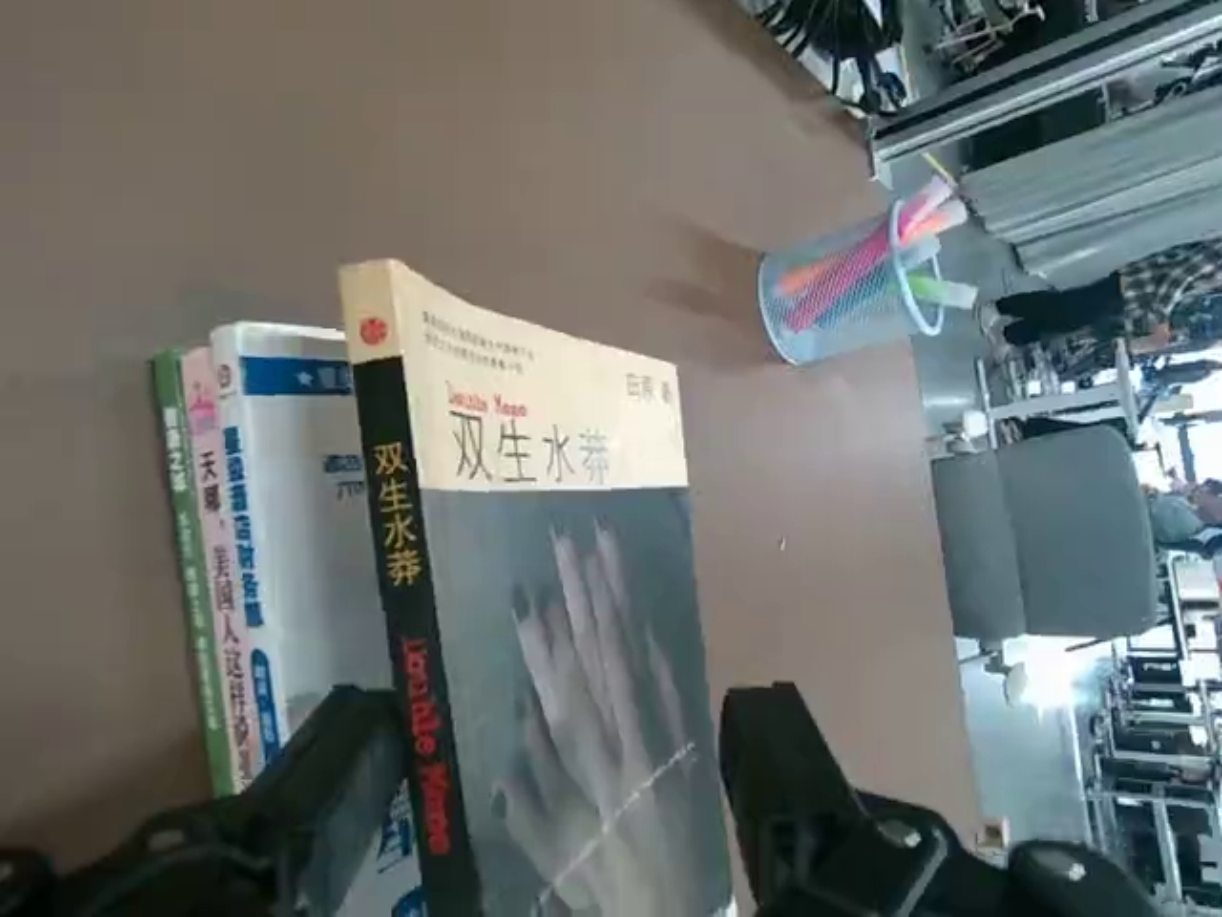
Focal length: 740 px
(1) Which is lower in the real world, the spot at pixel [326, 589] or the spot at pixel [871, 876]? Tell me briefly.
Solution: The spot at pixel [326, 589] is lower.
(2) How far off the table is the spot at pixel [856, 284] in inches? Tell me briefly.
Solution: Its height is 2.6 in.
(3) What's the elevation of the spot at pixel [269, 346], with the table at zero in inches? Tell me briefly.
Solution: It's 1.8 in up.
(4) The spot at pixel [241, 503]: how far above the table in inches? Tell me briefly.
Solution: It's 1.5 in up.
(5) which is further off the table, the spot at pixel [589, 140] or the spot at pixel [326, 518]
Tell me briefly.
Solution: It's the spot at pixel [326, 518].
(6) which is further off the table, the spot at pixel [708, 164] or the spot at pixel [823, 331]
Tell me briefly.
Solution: The spot at pixel [823, 331] is higher.
